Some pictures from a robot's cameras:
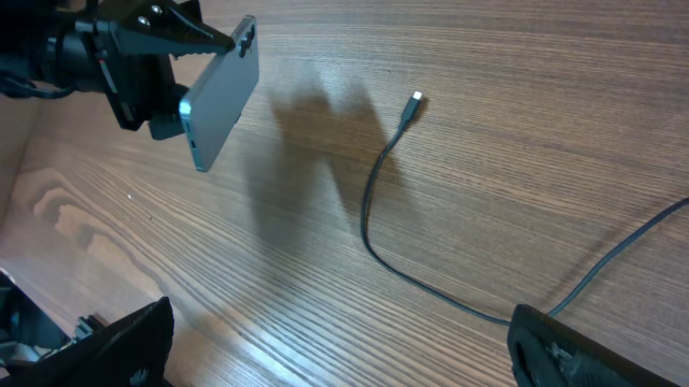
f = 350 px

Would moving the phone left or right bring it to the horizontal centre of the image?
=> right
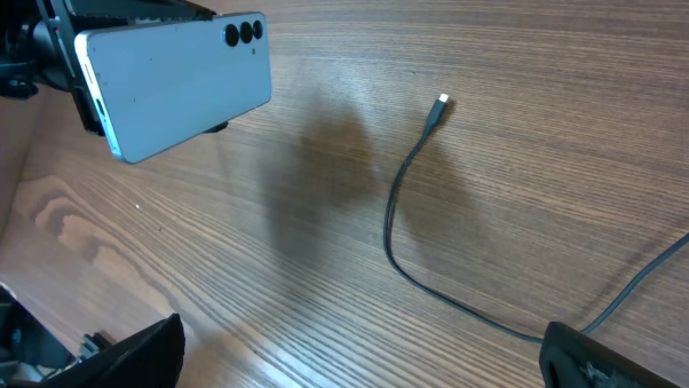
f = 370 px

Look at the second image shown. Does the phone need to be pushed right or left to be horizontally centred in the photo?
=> right
